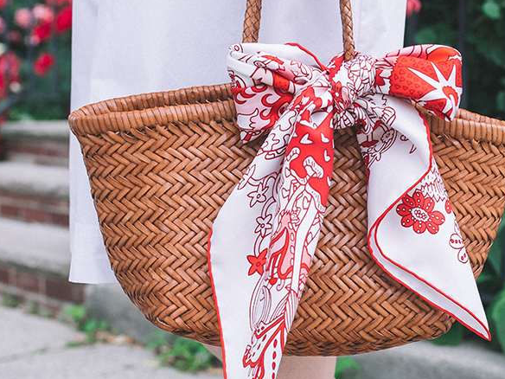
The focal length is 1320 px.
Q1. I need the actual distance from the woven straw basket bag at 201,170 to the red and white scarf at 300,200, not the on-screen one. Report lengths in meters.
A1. Approximately 0.081 m.

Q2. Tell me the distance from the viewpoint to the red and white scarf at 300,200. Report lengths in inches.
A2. 37.3 in from the camera.

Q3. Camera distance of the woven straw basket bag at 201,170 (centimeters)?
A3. Roughly 97.4 cm from the viewpoint.

